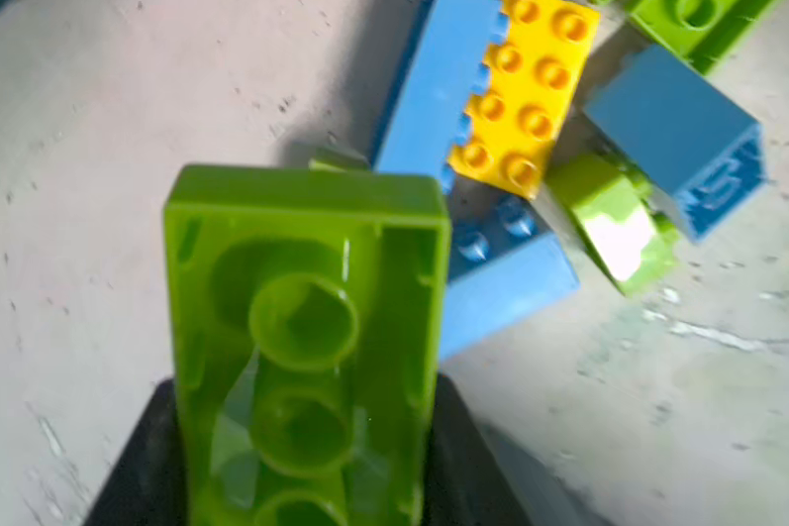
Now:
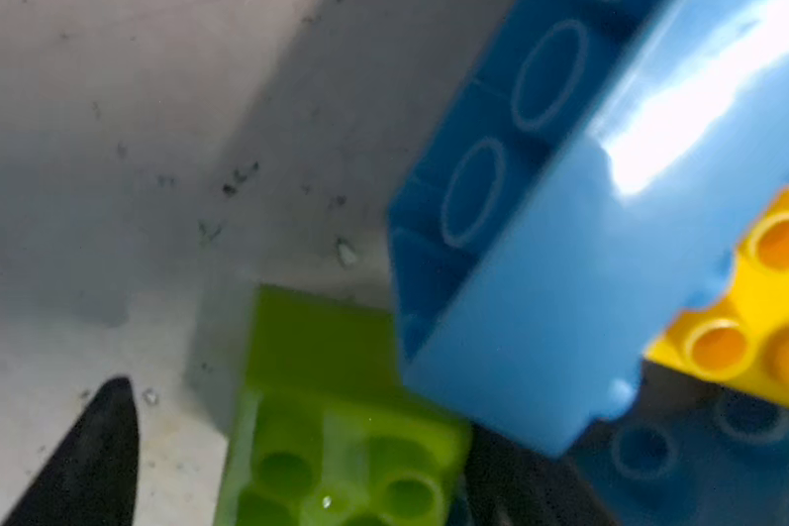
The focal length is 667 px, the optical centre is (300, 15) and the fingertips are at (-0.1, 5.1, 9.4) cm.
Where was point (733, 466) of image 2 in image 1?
[508, 242]
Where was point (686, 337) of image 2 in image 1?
[464, 155]
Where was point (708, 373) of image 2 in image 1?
[474, 172]
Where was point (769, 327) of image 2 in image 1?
[500, 154]
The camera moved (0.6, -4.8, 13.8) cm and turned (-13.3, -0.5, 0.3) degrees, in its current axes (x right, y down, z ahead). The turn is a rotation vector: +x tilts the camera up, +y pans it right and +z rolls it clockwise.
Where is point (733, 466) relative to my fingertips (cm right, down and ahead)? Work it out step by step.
In image 1: (508, 242)
Lens distortion: small
Without the rotation = (508, 242) rotated by (13.3, 0.5, -0.3) degrees = (505, 79)
Shift in y = 79 - 466 = -387 px
Pixels from centre = 79 - 15 = 64 px
Depth = (focal length * move down - pixels from centre * move ahead) / shift = (667 * (-4.8) - 64 * 13.8) / (-387) = (-3201.6 - 883.2) / (-387) = -4084.8 / (-387) = 10.6 cm
Right of the camera ≈ 7.0 cm
Down from the camera ≈ 6.7 cm
Offset = (right, down, depth) - fingertips = (7.0, 6.7, 10.6) - (-0.1, 5.1, 9.4) = (7.1, 1.6, 1.2) cm
Between the fingers? no
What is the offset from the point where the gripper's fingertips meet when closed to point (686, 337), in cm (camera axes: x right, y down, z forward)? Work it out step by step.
In image 1: (464, 155)
Lens distortion: small
Without the rotation = (464, 155) rotated by (13.3, 0.5, -0.3) degrees = (467, -3)
Shift in y = -3 - 337 = -340 px
Pixels from centre = -3 - 15 = -18 px
Depth = (focal length * move down - pixels from centre * move ahead) / shift = (667 * (-4.8) - (-18) * 13.8) / (-340) = (-3201.6 - (-248.4)) / (-340) = -2953.2 / (-340) = 8.7 cm
Right of the camera ≈ 5.0 cm
Down from the camera ≈ 3.9 cm
Offset = (right, down, depth) - fingertips = (5.0, 3.9, 8.7) - (-0.1, 5.1, 9.4) = (5.1, -1.2, -0.7) cm
Between the fingers? no
